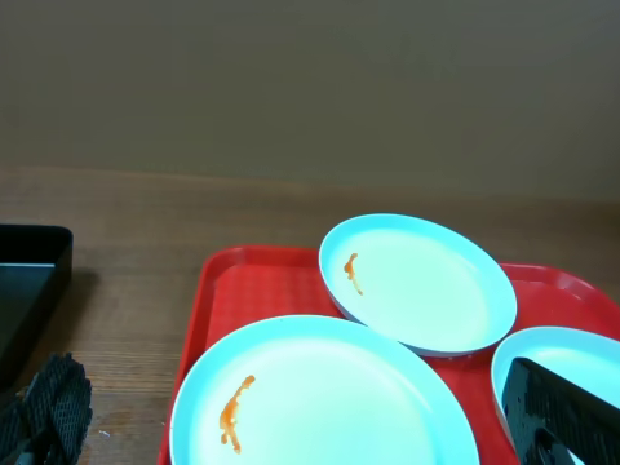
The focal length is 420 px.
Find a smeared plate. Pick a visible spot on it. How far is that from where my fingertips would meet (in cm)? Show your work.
Where the fingertips would meet: pixel (292, 382), depth ≈ 9.5 cm
Smeared plate: pixel (345, 402), depth ≈ 29.1 cm
Ahead = object depth − fingertip depth = 29.1 − 9.5 = 19.6 cm
Right of the fingertips ≈ 3.5 cm
Down from the fingertips ≈ 8.3 cm
Total distance = √(ahead² + right² + down²) = √(19.6² + 3.5² + 8.3²) = 21.6 cm
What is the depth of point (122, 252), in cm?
42.3
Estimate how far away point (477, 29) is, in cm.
55.0
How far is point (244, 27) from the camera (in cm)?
52.1
